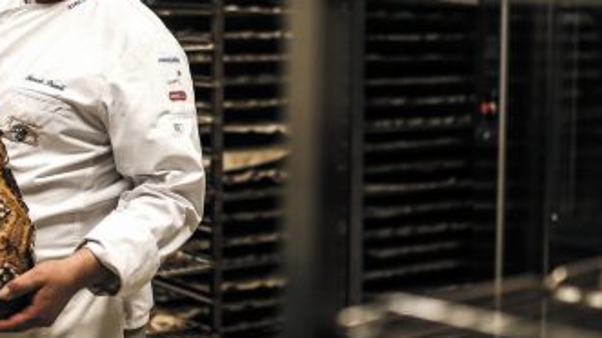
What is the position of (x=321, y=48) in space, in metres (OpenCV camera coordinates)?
(0.02, -0.10, 1.05)

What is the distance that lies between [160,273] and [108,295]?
4.06 feet

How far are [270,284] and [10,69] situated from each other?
2.38m

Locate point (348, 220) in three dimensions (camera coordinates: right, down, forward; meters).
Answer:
(0.18, 0.19, 4.81)

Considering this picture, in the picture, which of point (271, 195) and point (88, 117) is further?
point (271, 195)

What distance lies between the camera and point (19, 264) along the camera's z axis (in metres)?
2.13

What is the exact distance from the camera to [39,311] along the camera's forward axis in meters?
2.17

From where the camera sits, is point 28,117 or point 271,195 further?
point 271,195

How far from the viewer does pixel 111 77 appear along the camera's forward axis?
236 cm

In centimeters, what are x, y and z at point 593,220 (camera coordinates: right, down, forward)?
(97, 17, 432)

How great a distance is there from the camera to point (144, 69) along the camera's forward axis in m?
2.38

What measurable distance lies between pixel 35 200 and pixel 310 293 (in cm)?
137

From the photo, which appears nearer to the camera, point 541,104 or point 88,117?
point 88,117

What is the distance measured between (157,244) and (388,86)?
9.31ft

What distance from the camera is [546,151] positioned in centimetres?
461

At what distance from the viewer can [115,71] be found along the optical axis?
7.74 ft

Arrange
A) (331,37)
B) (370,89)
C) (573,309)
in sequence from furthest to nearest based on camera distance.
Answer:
(370,89)
(573,309)
(331,37)

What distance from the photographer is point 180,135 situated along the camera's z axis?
7.77ft

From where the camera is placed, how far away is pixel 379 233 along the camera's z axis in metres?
5.02

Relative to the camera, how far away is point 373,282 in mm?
5083

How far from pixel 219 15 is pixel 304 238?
245cm

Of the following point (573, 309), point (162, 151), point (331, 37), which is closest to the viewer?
point (331, 37)

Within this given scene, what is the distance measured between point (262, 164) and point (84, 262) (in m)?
2.40
